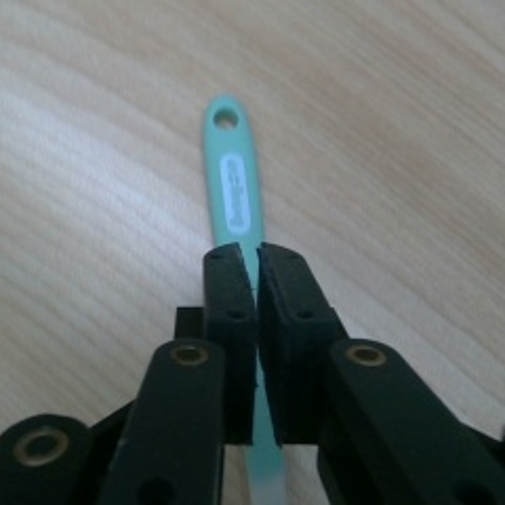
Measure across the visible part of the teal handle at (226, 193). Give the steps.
Physical size ~ 1.5 cm
Edges: (208, 195), (258, 190)
Size in pixels = sqrt((258 - 208)**2 + (195 - 190)**2) = 50 px
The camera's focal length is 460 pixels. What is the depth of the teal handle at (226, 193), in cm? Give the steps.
Distance = focal length * physical size / size in pixels = 460 * 1.5 / 50 = 13.8 cm
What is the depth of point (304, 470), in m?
0.10
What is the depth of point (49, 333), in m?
0.13
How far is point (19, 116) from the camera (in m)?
0.14
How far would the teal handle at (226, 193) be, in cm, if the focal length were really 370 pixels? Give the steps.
Distance = focal length * physical size / size in pixels = 370 * 1.5 / 50 = 11.1 cm
